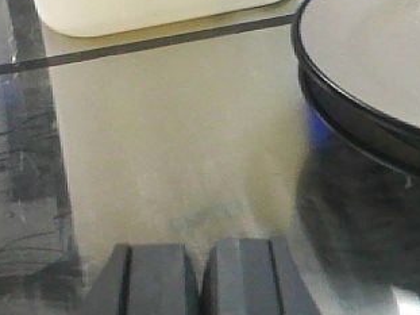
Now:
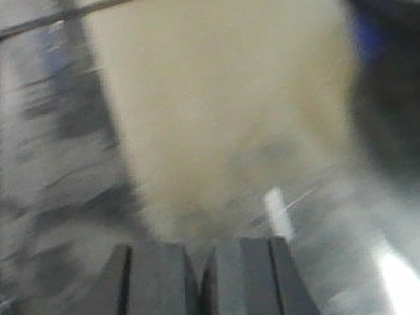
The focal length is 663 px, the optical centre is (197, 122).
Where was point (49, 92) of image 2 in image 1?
[3, 148]
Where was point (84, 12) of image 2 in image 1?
[49, 65]
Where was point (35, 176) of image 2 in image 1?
out of view
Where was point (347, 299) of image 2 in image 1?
out of view
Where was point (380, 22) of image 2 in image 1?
[334, 126]
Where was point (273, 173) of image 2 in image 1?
hidden
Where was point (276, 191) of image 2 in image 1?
hidden
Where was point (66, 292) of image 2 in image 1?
out of view
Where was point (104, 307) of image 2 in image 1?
on the gripper
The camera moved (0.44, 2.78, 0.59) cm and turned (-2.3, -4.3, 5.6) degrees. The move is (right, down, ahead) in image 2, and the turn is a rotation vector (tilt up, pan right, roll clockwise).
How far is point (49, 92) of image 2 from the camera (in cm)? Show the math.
Same point in image 1: (3, 148)
Lens distortion: small
With the camera's turn undone = (3, 148) rotated by (2.3, 4.3, -5.6) degrees = (58, 137)
Disparity in y = 137 − 92 = 45 px
Pixels from centre = 137 − 122 = 15 px
Depth = (focal length × move down − pixels from centre × move ahead) ÷ disparity = (663 × 2.78 − 15 × 0.59) ÷ 45 = (1843.14 − 8.85) ÷ 45 = 1834.29 ÷ 45 = 40.8 cm
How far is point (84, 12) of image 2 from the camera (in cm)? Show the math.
Same point in image 1: (49, 65)
Lens distortion: small
With the camera's turn undone = (49, 65) rotated by (2.3, 4.3, -5.6) degrees = (94, 51)
Disparity in y = 51 − 12 = 39 px
Pixels from centre = 51 − 122 = -71 px
Depth = (focal length × move down − pixels from centre × move ahead) ÷ disparity = (663 × 2.78 − (-71) × 0.59) ÷ 39 = (1843.14 − (-41.89)) ÷ 39 = 1885.03 ÷ 39 = 48.3 cm
